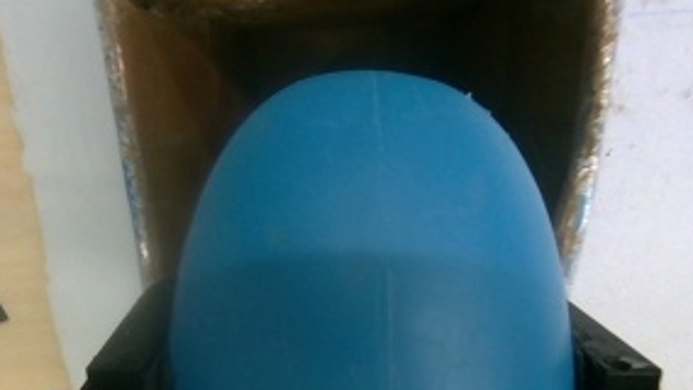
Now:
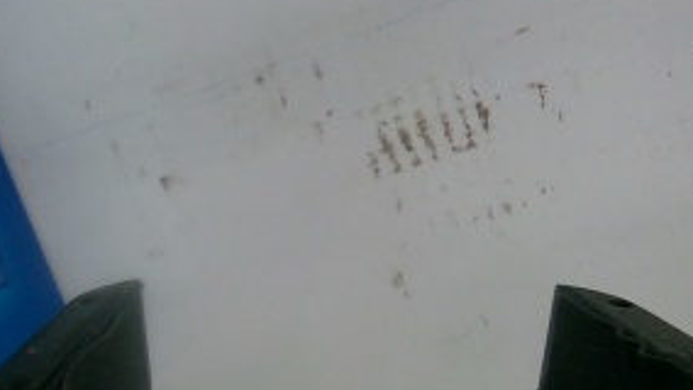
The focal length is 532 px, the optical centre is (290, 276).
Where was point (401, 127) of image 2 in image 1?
out of view
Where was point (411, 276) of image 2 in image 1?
out of view
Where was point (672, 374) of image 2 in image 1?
on the gripper
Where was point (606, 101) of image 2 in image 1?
out of view
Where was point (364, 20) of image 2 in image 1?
out of view
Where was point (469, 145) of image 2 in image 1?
out of view
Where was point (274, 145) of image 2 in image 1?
out of view
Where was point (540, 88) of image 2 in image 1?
out of view
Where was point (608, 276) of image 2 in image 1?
out of view
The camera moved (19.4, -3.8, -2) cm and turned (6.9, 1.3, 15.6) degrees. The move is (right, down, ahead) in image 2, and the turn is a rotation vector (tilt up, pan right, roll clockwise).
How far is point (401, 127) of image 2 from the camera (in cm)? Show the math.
Same point in image 1: out of view, so can't triangulate
Estimated depth ~ 29.3 cm
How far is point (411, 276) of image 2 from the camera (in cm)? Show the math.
Same point in image 1: out of view, so can't triangulate
Estimated depth ~ 31.1 cm
